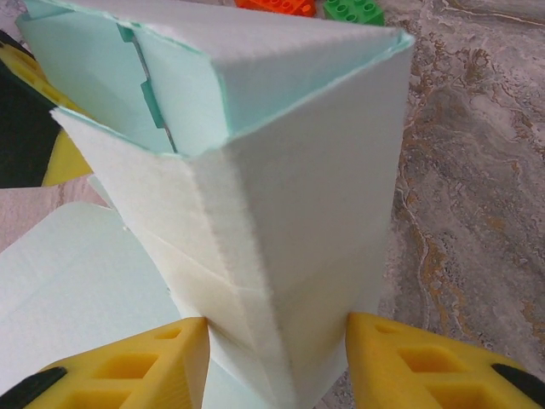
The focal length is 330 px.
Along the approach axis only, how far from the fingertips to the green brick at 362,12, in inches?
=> 9.4
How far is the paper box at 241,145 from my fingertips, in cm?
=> 6.4
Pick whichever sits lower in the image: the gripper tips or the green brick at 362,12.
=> the gripper tips
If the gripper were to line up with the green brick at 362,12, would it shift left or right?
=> right
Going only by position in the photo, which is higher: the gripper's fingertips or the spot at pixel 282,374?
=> the gripper's fingertips
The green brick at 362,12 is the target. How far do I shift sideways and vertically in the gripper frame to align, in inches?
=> 2.8 to the right and 3.9 up
